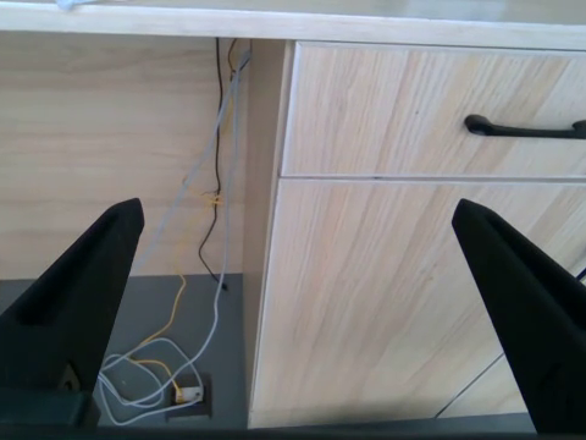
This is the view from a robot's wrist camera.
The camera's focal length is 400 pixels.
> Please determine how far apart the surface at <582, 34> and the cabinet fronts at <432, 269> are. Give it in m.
0.297 m
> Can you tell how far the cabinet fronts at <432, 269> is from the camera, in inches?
20.5 in
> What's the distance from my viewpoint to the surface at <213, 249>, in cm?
110.4 cm
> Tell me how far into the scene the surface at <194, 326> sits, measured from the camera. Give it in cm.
107.1 cm
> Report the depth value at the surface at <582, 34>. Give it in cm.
30.4 cm
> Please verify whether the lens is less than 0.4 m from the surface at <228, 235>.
no
